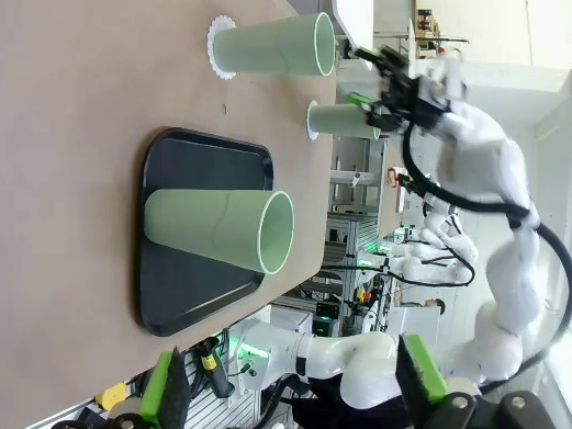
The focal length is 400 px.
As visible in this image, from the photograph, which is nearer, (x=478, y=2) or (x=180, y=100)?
(x=180, y=100)

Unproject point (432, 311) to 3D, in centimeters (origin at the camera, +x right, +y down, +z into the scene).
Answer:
(97.9, 65.4, 250.8)

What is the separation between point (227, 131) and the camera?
1.959ft

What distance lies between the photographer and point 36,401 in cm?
30.7

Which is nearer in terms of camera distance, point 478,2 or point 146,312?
point 146,312

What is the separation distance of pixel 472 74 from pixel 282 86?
11.340ft

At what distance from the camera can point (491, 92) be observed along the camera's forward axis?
354.6 cm

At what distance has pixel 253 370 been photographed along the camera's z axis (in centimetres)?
98.9

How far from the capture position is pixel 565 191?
329.1 cm

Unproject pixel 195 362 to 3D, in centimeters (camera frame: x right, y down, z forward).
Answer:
(-19.8, 32.5, 82.1)

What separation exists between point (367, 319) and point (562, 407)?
6.979 feet

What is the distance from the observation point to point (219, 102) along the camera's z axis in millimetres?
564

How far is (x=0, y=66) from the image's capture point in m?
0.25

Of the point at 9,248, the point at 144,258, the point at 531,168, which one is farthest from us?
the point at 531,168

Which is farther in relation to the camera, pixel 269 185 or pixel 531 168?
pixel 531 168

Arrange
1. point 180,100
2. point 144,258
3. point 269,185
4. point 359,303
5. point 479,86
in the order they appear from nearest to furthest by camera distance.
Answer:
point 144,258 → point 180,100 → point 269,185 → point 359,303 → point 479,86

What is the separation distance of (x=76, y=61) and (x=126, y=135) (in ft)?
0.34

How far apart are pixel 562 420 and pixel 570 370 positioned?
1.489 feet

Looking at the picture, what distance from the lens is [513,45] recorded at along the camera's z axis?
11.440ft

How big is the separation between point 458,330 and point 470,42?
11.506 ft

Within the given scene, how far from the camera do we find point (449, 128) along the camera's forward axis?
0.62 meters

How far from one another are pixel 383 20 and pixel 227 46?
4.16m

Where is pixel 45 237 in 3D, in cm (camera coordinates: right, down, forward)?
(-22.1, 2.2, 32.0)
